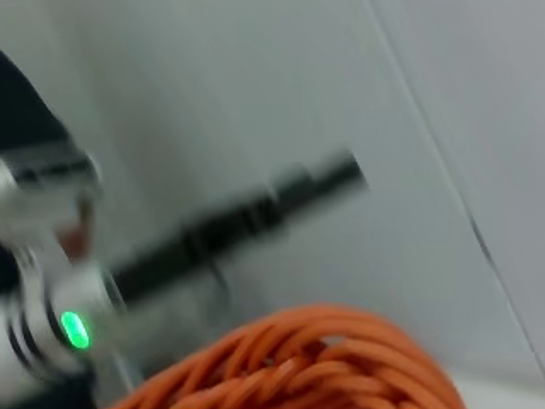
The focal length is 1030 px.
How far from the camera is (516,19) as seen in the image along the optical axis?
0.677 m

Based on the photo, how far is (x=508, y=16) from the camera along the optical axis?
0.682m

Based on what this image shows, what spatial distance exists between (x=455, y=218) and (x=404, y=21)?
0.171 m

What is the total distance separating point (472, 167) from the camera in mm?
792

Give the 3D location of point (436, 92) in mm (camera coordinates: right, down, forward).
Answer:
(125, -85, 783)

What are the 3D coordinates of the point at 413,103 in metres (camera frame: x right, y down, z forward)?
(0.111, -0.080, 0.815)

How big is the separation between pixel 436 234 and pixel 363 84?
0.141 m

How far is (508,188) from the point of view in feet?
2.528

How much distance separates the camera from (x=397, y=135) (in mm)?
853

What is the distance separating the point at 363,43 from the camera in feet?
2.721

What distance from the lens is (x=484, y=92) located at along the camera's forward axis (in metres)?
0.739

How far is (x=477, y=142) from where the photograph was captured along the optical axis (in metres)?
0.772

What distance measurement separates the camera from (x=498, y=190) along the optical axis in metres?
0.781

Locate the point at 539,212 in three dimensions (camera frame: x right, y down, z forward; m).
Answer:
(0.193, 0.005, 0.755)
